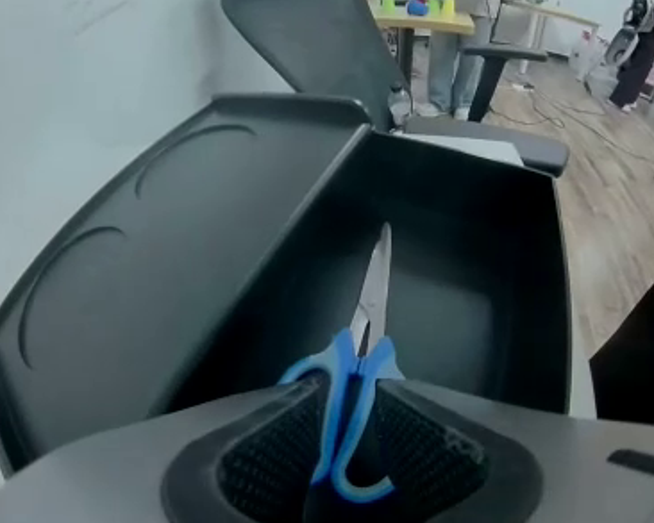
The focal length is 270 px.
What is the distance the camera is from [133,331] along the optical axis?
0.09 metres

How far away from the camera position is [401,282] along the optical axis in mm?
159

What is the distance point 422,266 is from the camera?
0.16 meters

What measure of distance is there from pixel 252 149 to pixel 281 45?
0.51 metres

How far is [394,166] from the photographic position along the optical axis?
164mm

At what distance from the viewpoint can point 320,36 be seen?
20.99 inches

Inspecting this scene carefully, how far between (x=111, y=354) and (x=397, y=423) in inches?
4.29

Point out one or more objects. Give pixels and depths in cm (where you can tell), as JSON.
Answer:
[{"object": "blue handle", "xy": [354, 381]}, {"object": "box floor", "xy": [492, 293], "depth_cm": 14.5}]

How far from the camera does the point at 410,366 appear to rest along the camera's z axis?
132 millimetres

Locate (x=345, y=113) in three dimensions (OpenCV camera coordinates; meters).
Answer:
(0.010, -0.089, 0.148)

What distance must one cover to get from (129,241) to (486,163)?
0.648 feet

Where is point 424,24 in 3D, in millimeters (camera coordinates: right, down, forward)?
(362, -924, 791)

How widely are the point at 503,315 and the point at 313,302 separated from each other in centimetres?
11.2

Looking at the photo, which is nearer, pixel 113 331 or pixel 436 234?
pixel 113 331

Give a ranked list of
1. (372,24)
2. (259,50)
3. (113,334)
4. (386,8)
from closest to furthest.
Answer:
1. (113,334)
2. (259,50)
3. (372,24)
4. (386,8)

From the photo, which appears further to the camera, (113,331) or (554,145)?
(554,145)

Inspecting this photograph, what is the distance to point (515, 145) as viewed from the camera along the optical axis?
0.921 ft

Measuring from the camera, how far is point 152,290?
101 mm
